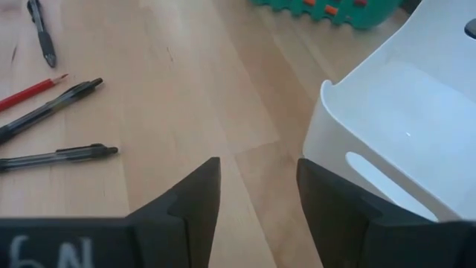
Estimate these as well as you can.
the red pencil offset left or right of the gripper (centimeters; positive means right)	-21.4
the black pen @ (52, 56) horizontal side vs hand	left
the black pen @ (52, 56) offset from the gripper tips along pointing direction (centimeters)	17.8
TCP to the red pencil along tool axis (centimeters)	14.3
